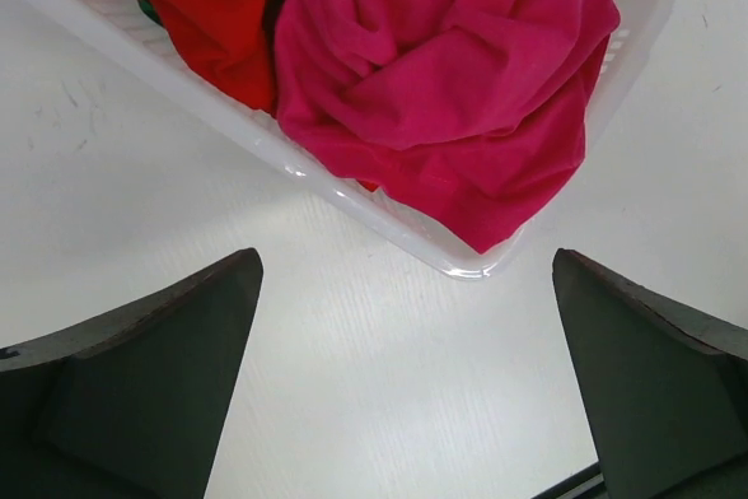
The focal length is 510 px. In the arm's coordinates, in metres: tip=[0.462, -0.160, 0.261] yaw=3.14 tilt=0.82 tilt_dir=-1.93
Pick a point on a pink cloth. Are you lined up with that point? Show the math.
Pink cloth: pixel (439, 65)
Going straight down, the gripper lands at: (281, 186)
Error right in the picture ≈ 0.058 m
Error up in the picture ≈ 0.070 m
Picture right, in the arm's axes = (cos(yaw), sin(yaw)) = (cos(3.14), sin(3.14)) = (-1.000, 0.002)
Picture up, in the arm's axes = (-sin(yaw), cos(yaw)) = (-0.002, -1.000)
Move = error right * picture right + error up * picture up = 0.058 * (-1.000, 0.002) + 0.070 * (-0.002, -1.000) = (-0.058, -0.070) m
New position = tip + move = (0.462, -0.160) + (-0.058, -0.070) = (0.404, -0.230) m
Length of the move = sqrt((-0.058)^2 + (-0.070)^2) = 0.091 m
Lined up (within 0.02 m)? 0.091 >= 0.02, so no
